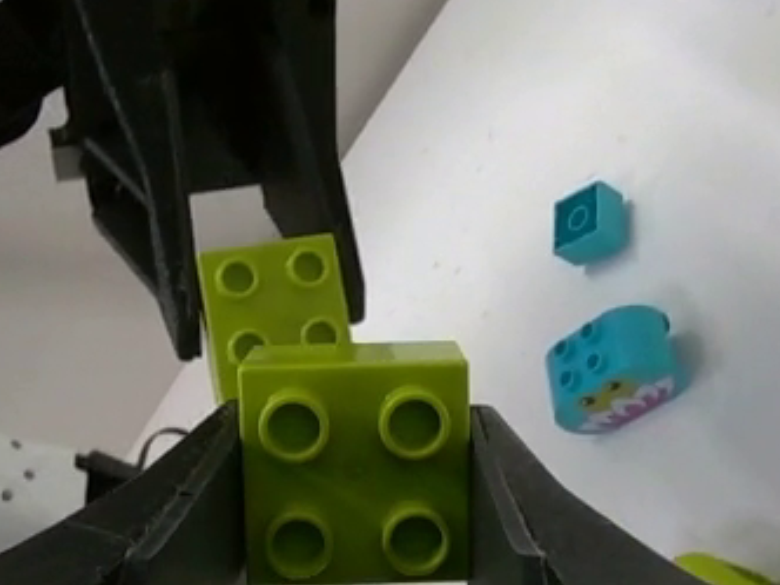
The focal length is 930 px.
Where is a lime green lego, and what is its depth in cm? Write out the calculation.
Pixel: (278, 290)
Endpoints: (208, 328), (347, 305)
Apparent size = sqrt((347 - 208)^2 + (328 - 305)^2) = 141 px
Real size ≈ 3.1 cm
Depth = focal length * real size / apparent size = 930 * 3.1 / 141 = 20.4 cm
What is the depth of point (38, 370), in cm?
84.6
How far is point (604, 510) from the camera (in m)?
0.414
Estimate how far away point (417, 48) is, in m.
0.752
